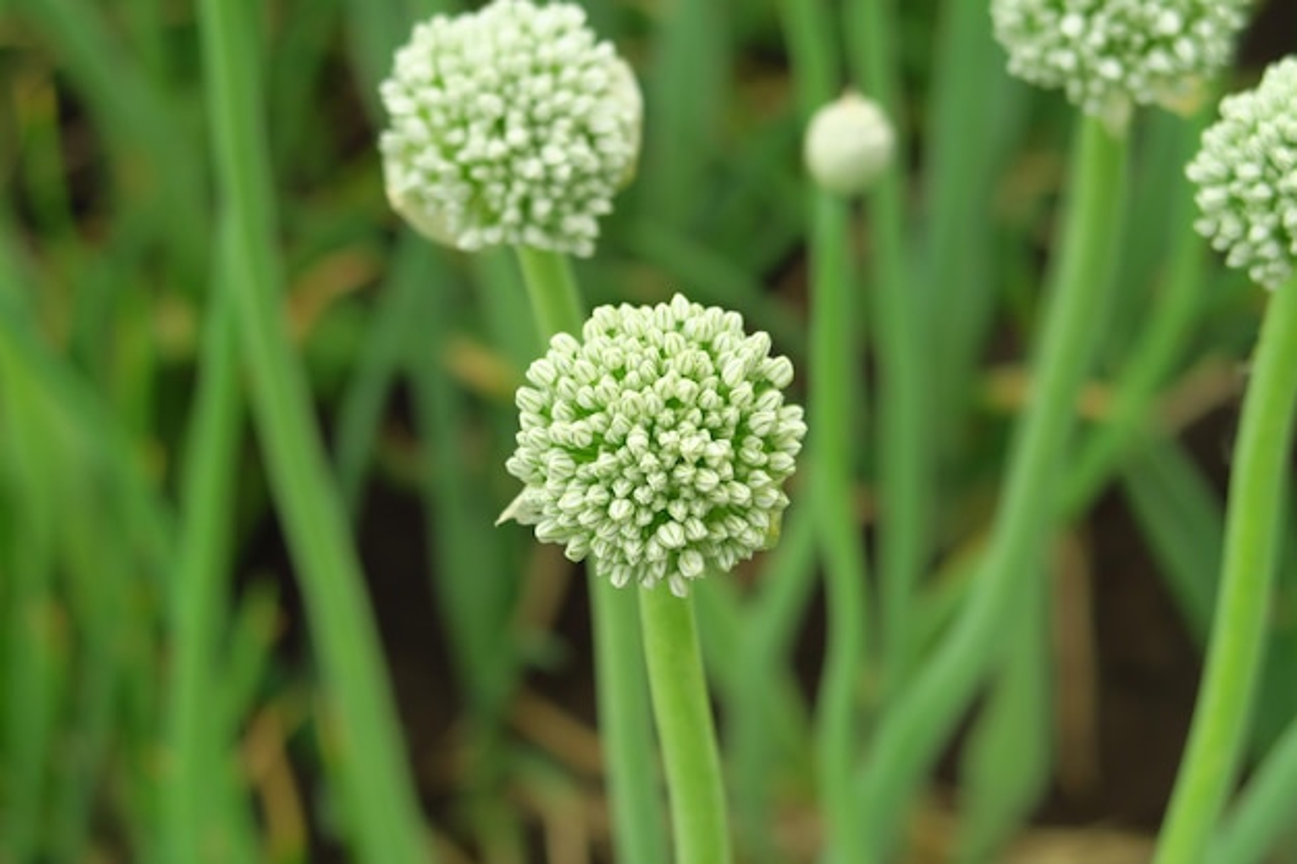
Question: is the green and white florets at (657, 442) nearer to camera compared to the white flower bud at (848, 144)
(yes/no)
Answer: yes

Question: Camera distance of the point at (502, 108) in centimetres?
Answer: 65.3 cm

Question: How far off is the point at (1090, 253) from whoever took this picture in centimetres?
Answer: 69.7 cm

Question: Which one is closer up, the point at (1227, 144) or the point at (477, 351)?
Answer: the point at (1227, 144)

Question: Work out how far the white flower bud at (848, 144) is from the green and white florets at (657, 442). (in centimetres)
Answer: 21.1 cm

